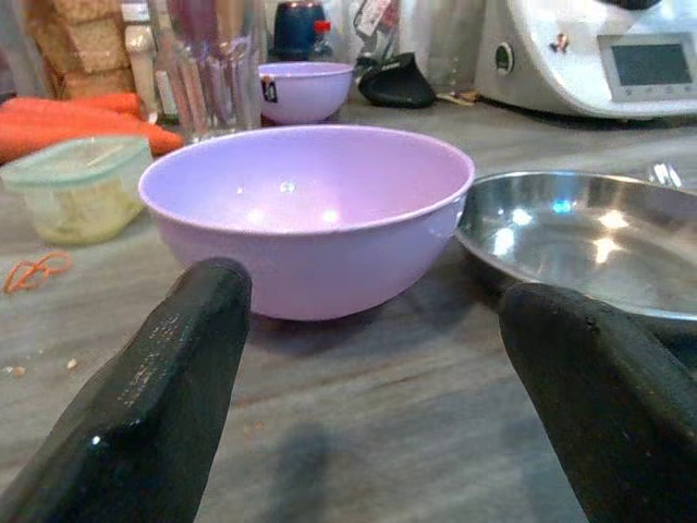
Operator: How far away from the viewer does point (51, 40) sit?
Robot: 50.7 cm
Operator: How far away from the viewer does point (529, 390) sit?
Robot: 9.4 cm
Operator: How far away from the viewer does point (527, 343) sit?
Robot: 9.4 cm
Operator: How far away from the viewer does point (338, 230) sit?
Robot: 13.2 cm
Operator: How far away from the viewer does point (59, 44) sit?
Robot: 50.7 cm
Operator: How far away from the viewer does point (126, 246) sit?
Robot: 26.2 cm
